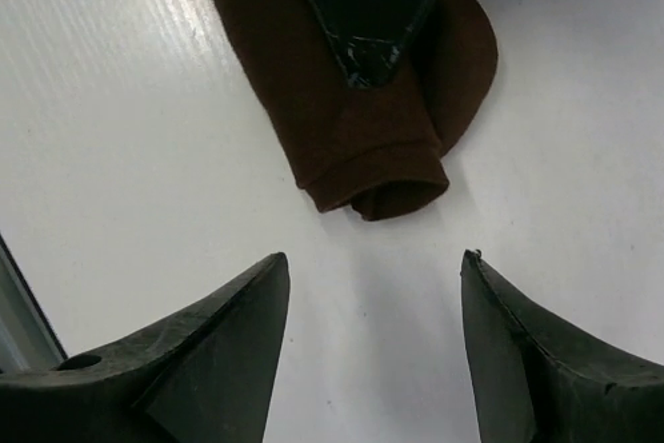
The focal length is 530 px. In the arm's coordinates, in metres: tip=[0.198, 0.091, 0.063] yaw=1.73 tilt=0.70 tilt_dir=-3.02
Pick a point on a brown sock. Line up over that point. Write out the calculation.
Brown sock: at (334, 138)
Going straight down, the gripper lands at: (375, 224)
Gap right in the picture ≈ -0.012 m
Gap up in the picture ≈ 0.036 m
Picture right, in the arm's axes = (cos(yaw), sin(yaw)) = (cos(1.73), sin(1.73)) = (-0.159, 0.987)
Picture up, in the arm's axes = (-sin(yaw), cos(yaw)) = (-0.987, -0.159)
Move = gap right × picture right + gap up × picture up = -0.012 × (-0.159, 0.987) + 0.036 × (-0.987, -0.159) = (-0.034, -0.018) m
Target = tip + move = (0.198, 0.091) + (-0.034, -0.018) = (0.164, 0.073) m
Length of the move = √((-0.034)² + (-0.018)²) = 0.038 m
Lined up before moving (within 0.02 m)? 0.038 ≥ 0.02, so no
